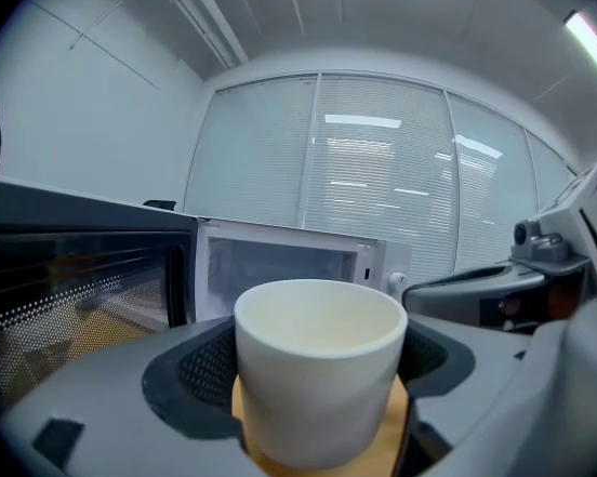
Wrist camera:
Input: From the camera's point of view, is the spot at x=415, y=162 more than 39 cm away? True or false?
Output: true
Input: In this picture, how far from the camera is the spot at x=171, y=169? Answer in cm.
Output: About 134.6 cm from the camera.
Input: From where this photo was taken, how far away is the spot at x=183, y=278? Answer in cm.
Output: It's about 21.9 cm away.
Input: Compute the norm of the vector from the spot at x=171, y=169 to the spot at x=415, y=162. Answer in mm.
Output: About 2131 mm.
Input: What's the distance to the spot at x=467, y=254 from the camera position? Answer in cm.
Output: 79.8 cm or so.
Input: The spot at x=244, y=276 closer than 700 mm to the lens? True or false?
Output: true
